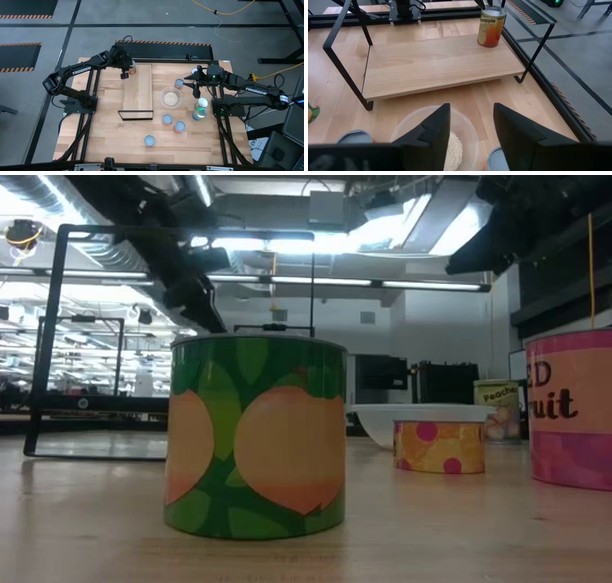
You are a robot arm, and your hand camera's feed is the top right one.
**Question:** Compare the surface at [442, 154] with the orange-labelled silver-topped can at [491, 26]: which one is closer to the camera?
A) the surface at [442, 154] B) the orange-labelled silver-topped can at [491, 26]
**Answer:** A

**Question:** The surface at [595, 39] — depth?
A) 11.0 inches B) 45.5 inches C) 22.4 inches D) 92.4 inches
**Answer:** D

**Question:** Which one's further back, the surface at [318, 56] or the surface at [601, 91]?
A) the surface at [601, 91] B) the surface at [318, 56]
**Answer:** A

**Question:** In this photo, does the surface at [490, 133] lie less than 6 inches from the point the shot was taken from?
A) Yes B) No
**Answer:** B

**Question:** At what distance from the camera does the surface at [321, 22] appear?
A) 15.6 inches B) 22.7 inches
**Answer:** B

